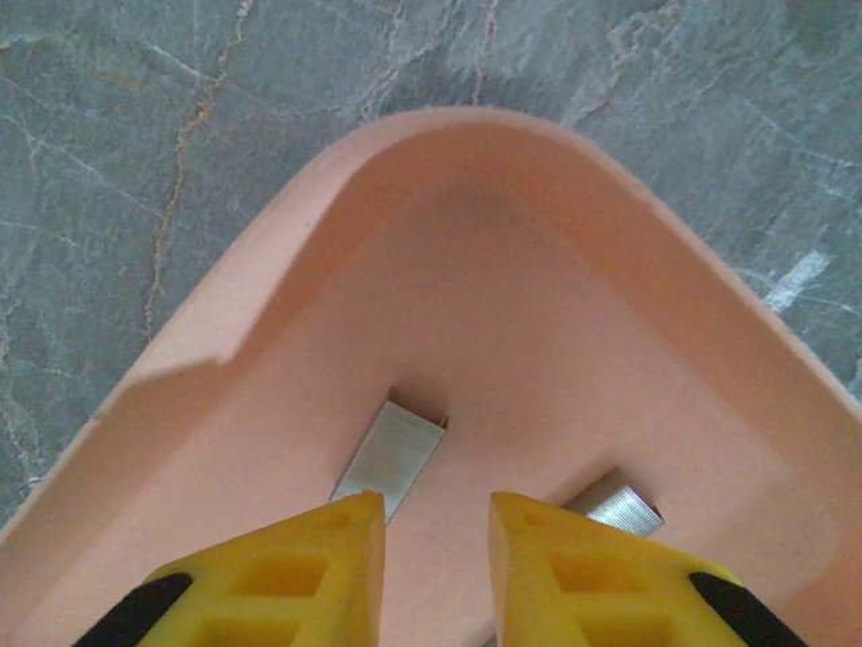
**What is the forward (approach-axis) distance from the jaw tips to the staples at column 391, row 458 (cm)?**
0.9 cm

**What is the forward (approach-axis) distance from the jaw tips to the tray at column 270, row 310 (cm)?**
1.9 cm

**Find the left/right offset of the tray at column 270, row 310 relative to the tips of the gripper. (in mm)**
left 31 mm

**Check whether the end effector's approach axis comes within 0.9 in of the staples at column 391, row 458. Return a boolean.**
true

